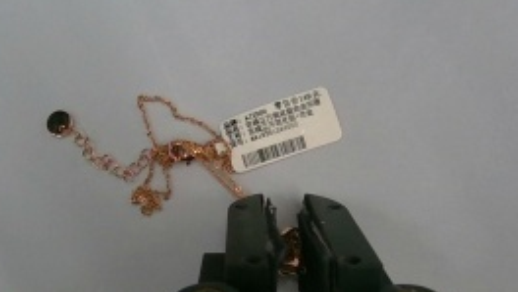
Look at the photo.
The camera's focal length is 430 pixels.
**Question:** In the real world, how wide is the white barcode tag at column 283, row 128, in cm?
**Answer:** 1.5

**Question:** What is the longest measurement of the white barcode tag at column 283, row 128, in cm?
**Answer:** 2.9

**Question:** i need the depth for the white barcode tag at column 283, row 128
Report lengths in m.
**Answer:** 0.114

